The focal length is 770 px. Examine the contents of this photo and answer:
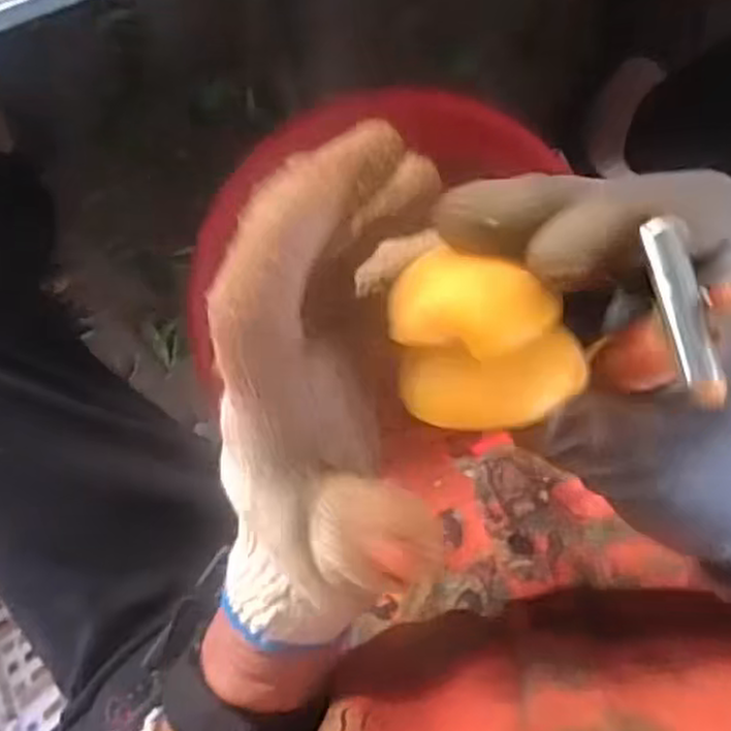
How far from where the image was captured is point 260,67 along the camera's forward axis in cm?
76.5

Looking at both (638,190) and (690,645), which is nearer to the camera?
(638,190)

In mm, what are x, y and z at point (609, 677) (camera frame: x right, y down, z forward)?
(78, 99, 244)

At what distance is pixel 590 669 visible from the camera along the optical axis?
247mm

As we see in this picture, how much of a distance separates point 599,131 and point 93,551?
0.529 meters

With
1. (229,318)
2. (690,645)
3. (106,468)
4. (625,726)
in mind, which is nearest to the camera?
(229,318)

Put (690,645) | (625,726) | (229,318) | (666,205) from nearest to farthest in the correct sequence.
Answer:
(666,205)
(229,318)
(625,726)
(690,645)

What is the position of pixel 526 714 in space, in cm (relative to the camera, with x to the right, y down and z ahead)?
(4.8, 10.5, 23.0)

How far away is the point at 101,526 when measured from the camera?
1.344ft

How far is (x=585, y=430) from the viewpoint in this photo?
21.2cm

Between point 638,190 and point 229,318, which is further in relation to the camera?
point 229,318

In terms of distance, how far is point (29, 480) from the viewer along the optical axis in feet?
1.346

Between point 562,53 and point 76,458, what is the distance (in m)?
0.592

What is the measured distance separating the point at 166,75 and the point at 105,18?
0.076 m

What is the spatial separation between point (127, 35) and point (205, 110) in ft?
0.326

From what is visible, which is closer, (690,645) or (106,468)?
(690,645)

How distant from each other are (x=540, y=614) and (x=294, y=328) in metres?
0.139

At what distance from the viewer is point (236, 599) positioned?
0.877ft

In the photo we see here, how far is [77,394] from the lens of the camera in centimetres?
41.2

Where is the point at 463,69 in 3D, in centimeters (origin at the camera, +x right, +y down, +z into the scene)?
(9.9, -30.0, 77.7)

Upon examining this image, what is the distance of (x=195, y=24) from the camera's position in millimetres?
748

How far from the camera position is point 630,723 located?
0.229 m

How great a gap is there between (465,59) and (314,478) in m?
0.661
